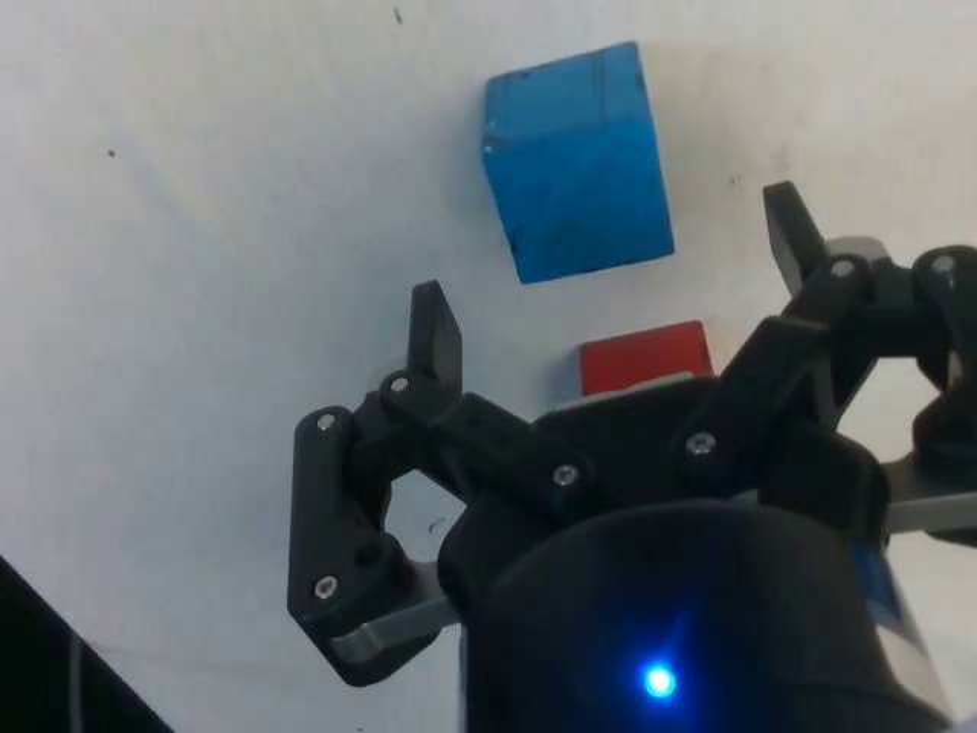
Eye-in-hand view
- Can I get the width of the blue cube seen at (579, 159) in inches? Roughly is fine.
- Something like 2 inches.
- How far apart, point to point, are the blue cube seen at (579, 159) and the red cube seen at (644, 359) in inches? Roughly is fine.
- About 5 inches apart.
